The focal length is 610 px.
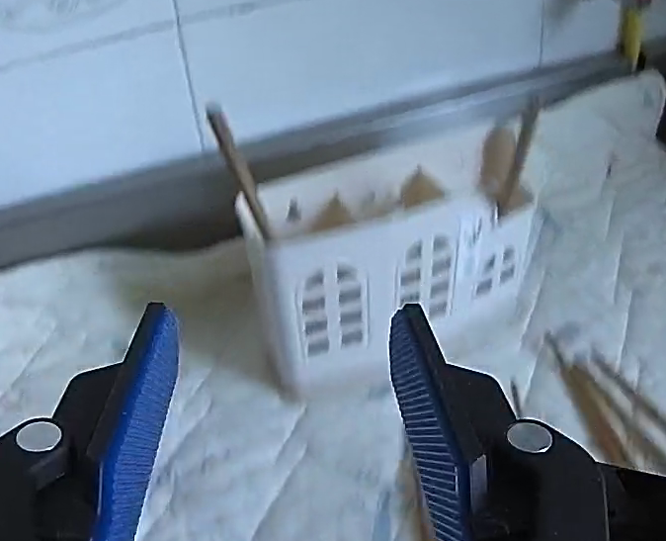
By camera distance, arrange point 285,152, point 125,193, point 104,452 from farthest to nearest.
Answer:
1. point 285,152
2. point 125,193
3. point 104,452

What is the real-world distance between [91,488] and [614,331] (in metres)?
0.440

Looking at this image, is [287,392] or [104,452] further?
[287,392]

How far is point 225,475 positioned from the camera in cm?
37.4

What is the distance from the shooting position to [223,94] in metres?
0.442

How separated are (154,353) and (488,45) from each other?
487 millimetres

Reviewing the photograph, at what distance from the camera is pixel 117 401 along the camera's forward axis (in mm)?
89

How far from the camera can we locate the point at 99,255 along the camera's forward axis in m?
0.440

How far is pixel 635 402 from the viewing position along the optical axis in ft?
1.263

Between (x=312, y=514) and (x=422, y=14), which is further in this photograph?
(x=422, y=14)

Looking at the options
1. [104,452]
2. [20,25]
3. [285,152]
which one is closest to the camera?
[104,452]

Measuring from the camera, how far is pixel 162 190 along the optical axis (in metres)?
0.446

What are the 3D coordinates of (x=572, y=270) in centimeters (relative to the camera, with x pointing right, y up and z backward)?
(20.4, -0.5, -49.2)

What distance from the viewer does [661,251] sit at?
0.494 metres

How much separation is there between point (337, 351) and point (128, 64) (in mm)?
247

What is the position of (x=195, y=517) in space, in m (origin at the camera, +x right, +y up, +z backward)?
(-0.081, -0.156, -0.351)

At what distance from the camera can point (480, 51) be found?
508 mm

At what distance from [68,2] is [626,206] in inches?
20.53

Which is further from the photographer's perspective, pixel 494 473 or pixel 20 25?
pixel 20 25

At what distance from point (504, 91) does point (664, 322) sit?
0.816 feet

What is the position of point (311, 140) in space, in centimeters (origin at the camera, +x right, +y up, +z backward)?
(-1.6, 10.2, -47.5)

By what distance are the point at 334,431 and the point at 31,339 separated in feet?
0.831

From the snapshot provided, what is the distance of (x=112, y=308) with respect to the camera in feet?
1.532
